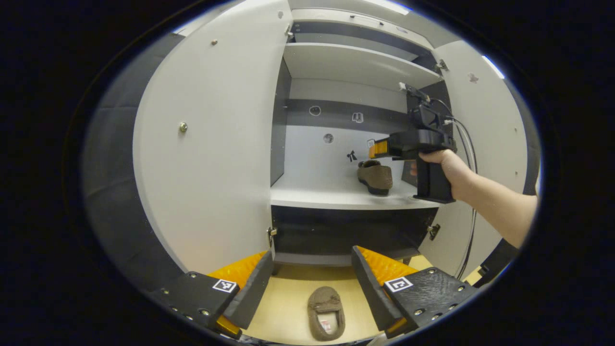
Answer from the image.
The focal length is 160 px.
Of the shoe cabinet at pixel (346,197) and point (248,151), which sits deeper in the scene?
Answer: the shoe cabinet at pixel (346,197)
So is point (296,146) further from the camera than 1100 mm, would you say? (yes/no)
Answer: no
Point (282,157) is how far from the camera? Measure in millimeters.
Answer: 508 mm
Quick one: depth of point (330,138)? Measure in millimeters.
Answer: 534 mm
